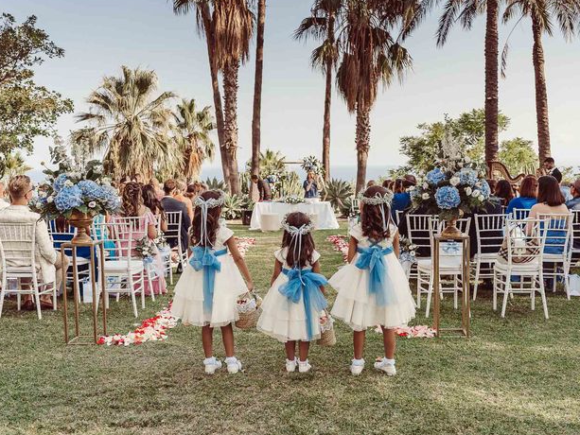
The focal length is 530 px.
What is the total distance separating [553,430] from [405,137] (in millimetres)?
33020

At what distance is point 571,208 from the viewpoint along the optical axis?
288 inches

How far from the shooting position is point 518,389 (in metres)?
3.72

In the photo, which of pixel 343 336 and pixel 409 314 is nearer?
pixel 409 314

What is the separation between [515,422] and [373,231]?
5.18ft

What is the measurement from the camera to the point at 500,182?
7.27 meters

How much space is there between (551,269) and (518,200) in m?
0.97

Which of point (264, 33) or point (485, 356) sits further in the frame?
point (264, 33)

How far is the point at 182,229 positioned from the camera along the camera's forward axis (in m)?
8.42

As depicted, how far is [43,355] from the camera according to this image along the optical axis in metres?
4.62

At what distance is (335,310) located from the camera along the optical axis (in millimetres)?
4068

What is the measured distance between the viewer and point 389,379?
393 centimetres

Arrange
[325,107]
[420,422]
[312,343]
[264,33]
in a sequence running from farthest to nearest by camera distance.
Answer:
[325,107], [264,33], [312,343], [420,422]

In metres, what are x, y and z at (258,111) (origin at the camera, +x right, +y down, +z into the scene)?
(-0.98, -3.35, 16.67)

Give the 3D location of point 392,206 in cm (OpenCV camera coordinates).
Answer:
(138, -15, 714)

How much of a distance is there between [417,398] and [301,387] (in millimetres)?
820

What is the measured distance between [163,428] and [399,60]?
49.7 feet

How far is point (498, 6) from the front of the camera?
12.8 m

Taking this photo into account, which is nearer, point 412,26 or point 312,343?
point 312,343

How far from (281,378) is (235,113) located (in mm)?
13511

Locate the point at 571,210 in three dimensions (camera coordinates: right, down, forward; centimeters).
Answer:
(380, -10, 709)

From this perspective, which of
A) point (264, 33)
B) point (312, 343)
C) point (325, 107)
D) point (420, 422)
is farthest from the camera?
point (325, 107)

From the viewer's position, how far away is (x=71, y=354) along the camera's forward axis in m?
4.63
